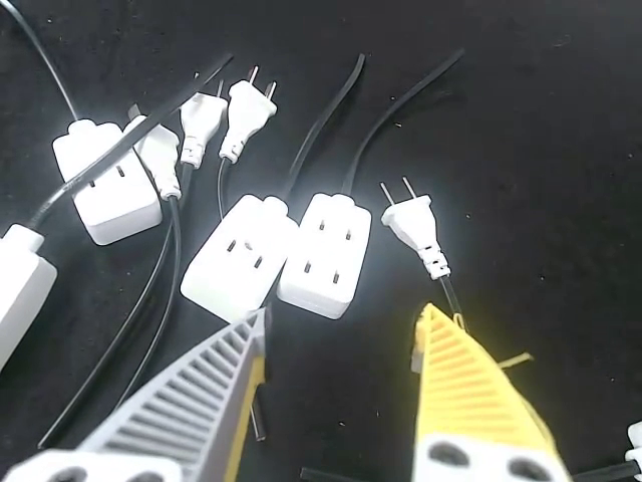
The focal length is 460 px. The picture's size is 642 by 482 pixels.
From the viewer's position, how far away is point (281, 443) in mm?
170

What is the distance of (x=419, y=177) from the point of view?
24.3 centimetres

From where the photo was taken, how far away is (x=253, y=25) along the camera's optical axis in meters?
0.283

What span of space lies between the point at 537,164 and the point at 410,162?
0.250 feet

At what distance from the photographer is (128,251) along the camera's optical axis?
0.647 ft

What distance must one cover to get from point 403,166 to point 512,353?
0.106m

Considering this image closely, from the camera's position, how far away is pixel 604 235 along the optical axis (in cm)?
24.3

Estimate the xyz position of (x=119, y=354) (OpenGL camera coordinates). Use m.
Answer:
(-0.073, -0.046, -0.176)

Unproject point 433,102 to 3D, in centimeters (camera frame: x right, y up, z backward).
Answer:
(7.4, 7.9, -27.4)

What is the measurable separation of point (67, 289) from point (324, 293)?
0.341ft

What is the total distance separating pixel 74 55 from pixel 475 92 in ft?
0.765

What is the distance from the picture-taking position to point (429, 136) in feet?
0.850

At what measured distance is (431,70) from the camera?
0.946 ft

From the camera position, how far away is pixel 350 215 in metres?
0.200

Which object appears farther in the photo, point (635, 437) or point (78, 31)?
point (78, 31)
